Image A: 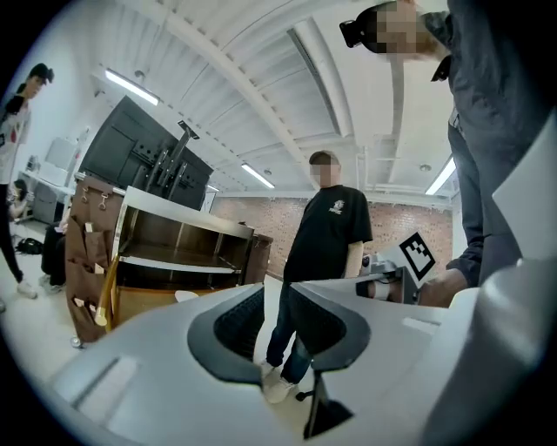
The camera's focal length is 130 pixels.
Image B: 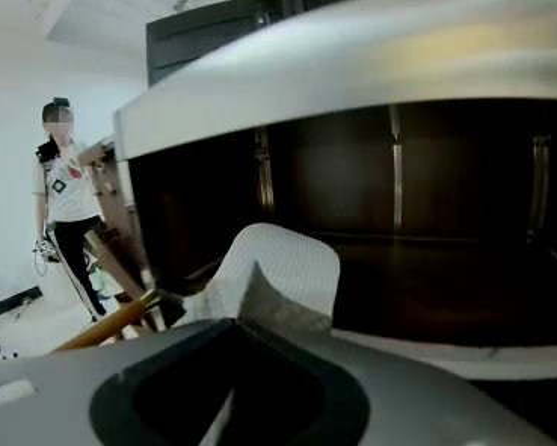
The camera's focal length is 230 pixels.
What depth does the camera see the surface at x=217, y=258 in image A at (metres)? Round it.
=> ~1.0 m.
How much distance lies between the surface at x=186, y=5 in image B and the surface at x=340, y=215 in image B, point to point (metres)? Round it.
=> ~2.2 m.
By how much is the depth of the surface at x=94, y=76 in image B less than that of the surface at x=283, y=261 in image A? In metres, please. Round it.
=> 2.1 m.
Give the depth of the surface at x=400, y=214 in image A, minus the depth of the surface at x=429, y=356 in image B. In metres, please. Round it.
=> 2.4 m.
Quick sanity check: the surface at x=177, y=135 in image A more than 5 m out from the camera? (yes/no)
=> No.
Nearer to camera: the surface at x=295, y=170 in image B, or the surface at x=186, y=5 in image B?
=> The surface at x=295, y=170 in image B.
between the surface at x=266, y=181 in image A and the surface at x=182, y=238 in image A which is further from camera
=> The surface at x=266, y=181 in image A.
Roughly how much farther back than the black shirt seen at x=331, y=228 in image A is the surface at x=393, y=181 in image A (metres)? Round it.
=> ~1.8 m.
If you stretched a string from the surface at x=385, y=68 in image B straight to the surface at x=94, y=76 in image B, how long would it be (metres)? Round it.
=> ~3.1 m.
